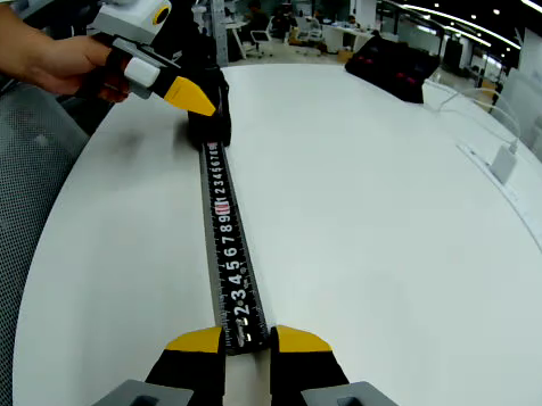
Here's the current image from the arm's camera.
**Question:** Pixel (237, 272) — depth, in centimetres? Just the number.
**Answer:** 14.1

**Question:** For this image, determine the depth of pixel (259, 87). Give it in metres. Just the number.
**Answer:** 0.421

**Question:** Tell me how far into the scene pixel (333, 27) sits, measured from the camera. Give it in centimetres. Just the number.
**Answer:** 369.1

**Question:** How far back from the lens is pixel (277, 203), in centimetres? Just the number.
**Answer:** 19.3

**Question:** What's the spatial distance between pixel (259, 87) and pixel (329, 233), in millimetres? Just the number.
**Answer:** 355

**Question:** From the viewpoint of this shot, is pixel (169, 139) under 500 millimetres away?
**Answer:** yep

